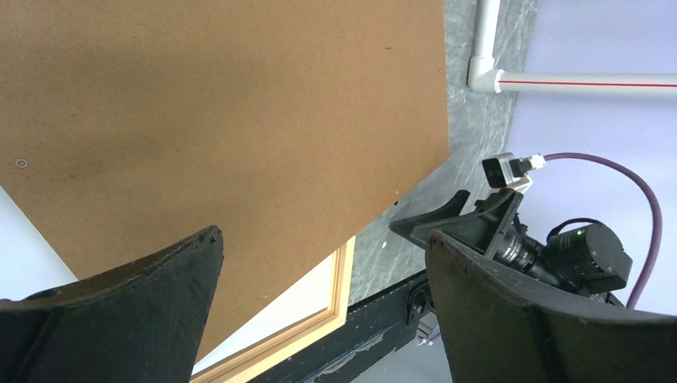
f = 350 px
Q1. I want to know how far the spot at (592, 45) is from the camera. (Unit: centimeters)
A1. 67.3 cm

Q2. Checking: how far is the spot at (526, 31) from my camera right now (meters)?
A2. 0.668 m

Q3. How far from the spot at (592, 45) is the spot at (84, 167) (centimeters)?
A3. 85.3 cm

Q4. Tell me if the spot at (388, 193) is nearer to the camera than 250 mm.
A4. No

